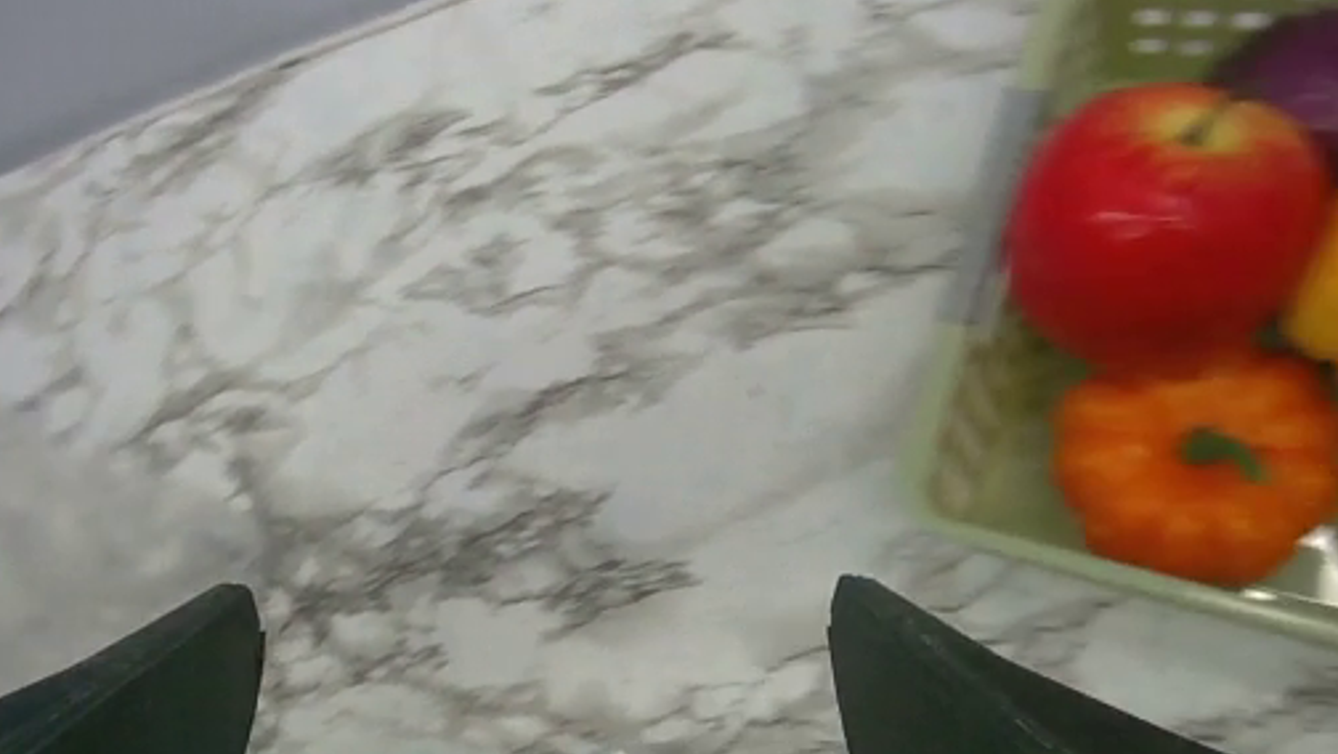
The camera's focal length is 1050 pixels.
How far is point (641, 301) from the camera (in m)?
0.469
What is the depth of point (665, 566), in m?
0.433
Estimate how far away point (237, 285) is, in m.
0.585
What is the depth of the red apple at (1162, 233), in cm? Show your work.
True size ≈ 7.7 cm
Edge pixels: (1118, 366), (1211, 89)
Size in pixels = √((1211 − 1118)² + (366 − 89)²) = 292 px
Distance = focal length × true size ÷ size in pixels = 1050 × 7.7 ÷ 292 = 27.7 cm
